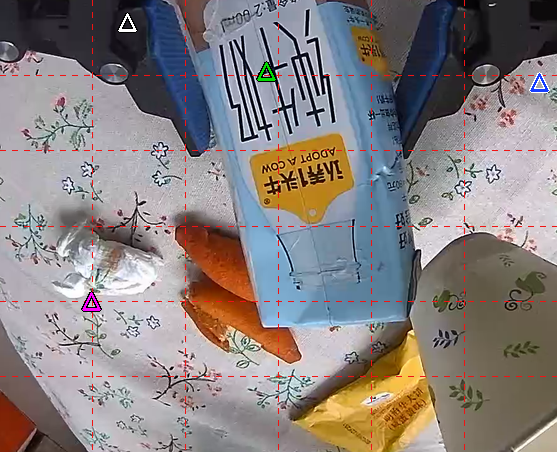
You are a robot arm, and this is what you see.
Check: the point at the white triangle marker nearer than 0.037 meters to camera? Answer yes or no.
No.
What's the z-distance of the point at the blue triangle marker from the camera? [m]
The depth is 0.152 meters.
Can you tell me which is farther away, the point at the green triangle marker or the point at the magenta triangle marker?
The farther one is the point at the magenta triangle marker.
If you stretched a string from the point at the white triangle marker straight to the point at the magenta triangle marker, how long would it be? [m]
Approximately 0.209 meters.
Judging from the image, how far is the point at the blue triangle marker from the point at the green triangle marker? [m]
Straight line: 0.147 meters.
